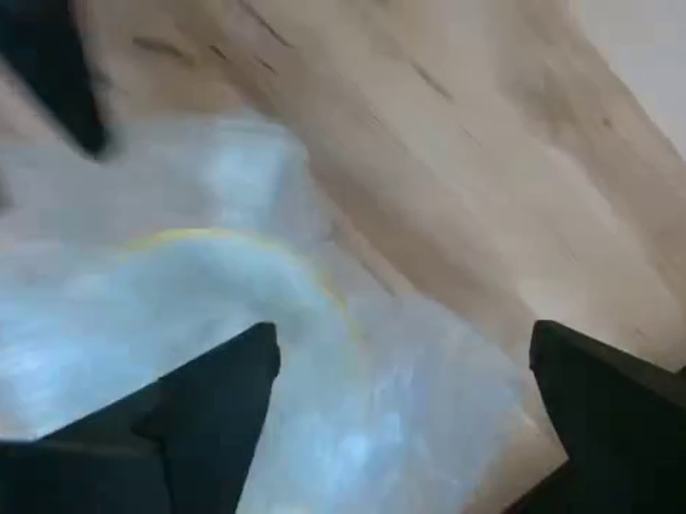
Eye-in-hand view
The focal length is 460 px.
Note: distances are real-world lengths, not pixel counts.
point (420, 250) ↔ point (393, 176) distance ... 37 mm
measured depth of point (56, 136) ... 225 mm
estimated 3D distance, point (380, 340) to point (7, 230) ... 190 mm
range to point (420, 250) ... 217 mm
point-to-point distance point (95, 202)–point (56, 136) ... 36 mm
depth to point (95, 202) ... 227 mm
